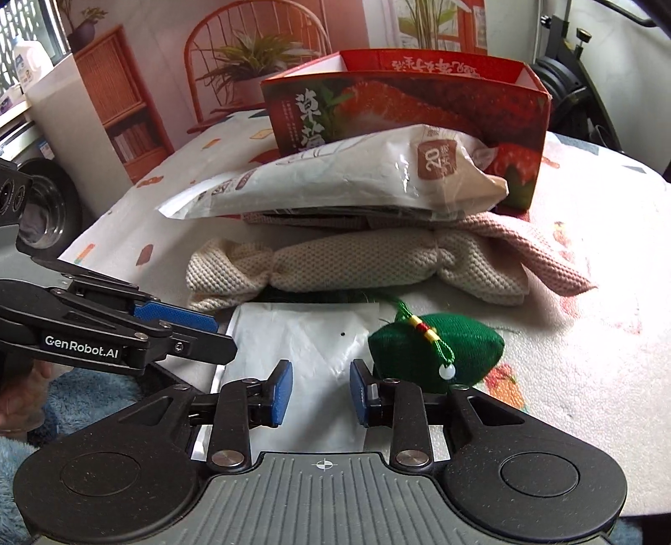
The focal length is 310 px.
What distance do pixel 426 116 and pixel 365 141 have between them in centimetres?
10.1

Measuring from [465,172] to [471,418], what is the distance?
0.476 ft

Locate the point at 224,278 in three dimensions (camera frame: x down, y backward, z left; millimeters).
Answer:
(-11, -233, 74)

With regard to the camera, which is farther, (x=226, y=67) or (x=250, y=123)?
(x=226, y=67)

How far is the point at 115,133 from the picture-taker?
752 mm

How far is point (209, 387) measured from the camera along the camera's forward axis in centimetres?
21.1

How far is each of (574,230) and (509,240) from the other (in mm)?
136

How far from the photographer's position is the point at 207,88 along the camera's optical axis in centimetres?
72.5

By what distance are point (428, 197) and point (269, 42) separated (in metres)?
0.809

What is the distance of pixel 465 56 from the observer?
1.069ft

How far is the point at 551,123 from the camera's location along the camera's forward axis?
728mm

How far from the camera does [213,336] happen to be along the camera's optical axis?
0.173 metres

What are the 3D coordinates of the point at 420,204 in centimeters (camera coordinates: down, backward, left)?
(-5.4, -17.9, -6.1)

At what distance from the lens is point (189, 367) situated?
22.5cm

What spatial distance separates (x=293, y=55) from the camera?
2.250 ft

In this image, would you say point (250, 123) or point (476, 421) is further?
point (250, 123)

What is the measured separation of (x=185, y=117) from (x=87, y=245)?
59.4 cm

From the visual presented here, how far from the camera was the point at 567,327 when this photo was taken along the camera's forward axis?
181 mm

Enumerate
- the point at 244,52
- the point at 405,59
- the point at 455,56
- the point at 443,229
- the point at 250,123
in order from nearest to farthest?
the point at 443,229
the point at 455,56
the point at 405,59
the point at 250,123
the point at 244,52

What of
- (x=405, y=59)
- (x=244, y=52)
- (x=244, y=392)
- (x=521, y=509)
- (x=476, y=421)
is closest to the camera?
(x=521, y=509)

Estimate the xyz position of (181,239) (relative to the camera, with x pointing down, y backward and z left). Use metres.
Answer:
(-0.064, -0.343, 0.165)

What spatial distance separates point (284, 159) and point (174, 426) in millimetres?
222

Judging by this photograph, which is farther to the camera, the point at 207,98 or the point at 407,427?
the point at 207,98
